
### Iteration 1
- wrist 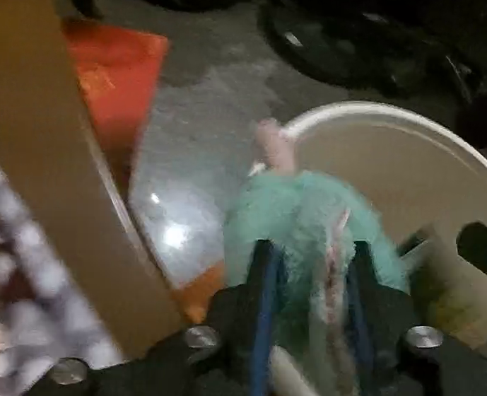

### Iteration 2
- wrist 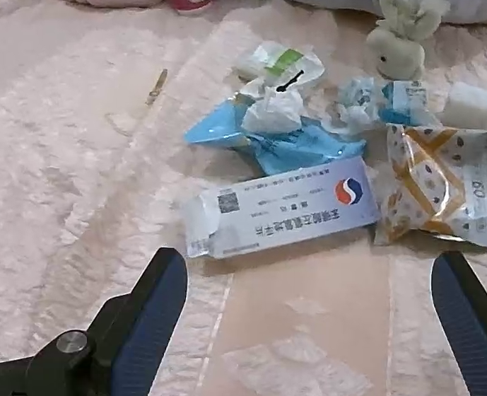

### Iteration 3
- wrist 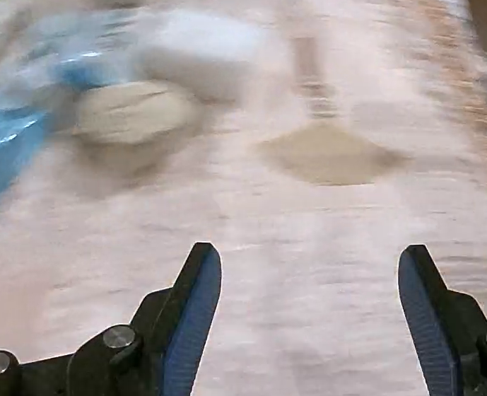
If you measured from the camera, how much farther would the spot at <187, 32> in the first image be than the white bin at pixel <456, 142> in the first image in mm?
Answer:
roughly 665 millimeters
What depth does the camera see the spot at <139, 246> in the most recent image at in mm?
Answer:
roughly 199 millimeters

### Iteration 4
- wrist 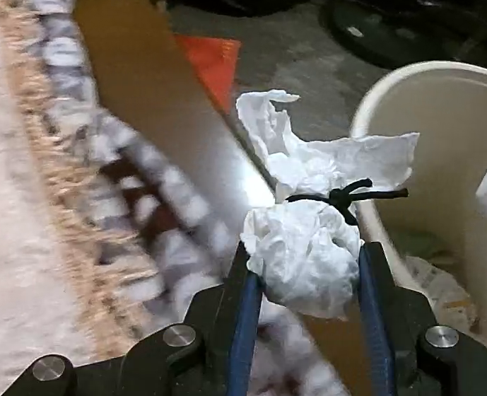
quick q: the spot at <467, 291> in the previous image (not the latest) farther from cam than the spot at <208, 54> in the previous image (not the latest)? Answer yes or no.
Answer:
no
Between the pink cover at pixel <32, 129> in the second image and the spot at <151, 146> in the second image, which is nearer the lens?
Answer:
the spot at <151, 146> in the second image
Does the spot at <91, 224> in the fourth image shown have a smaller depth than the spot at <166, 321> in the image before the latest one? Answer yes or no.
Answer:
no
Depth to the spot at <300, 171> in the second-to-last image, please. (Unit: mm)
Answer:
roughly 215 millimeters
